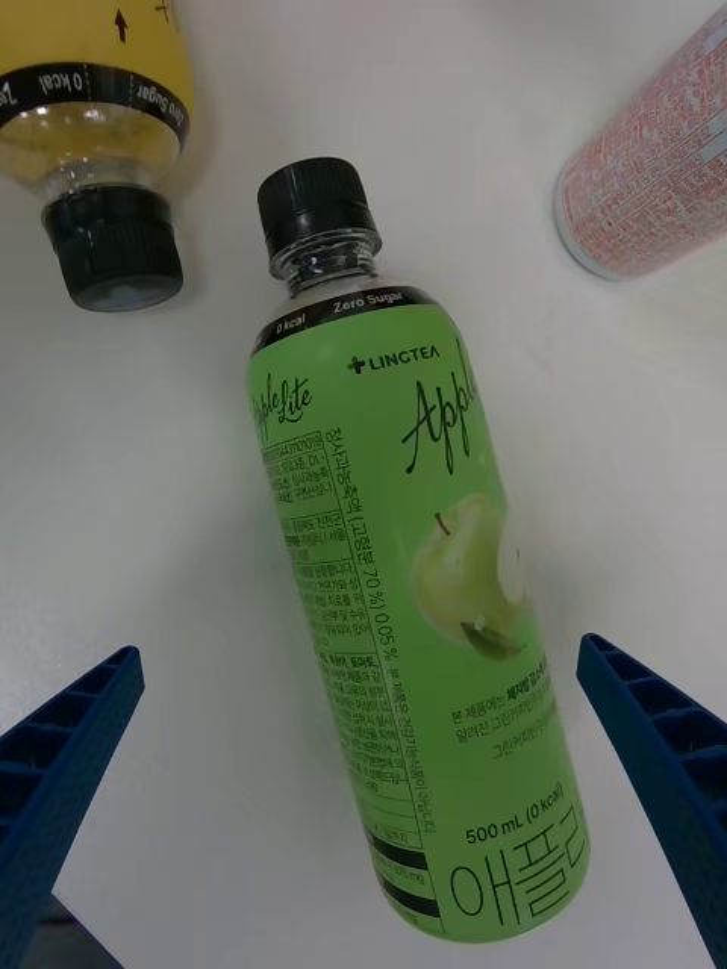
- What's the distance to the green-label plastic bottle seen at column 377, row 448 from the camera position? [millimetres] Use a full sentence.
- The camera depth at the green-label plastic bottle seen at column 377, row 448 is 140 mm.
- Actual length of the green-label plastic bottle seen at column 377, row 448, please. [millimetres] Use a full sentence.
- The length of the green-label plastic bottle seen at column 377, row 448 is about 203 mm.
- Looking at the picture, what's the actual width of the green-label plastic bottle seen at column 377, row 448? [millimetres] Use a full sentence.
- A grasp on the green-label plastic bottle seen at column 377, row 448 requires a jaw opening of about 58 mm.
- What's the depth of the yellow-labelled bottle seen at column 91, row 112 in this frame? [millimetres] Use a full sentence.
- The z-distance from the camera to the yellow-labelled bottle seen at column 91, row 112 is 138 mm.
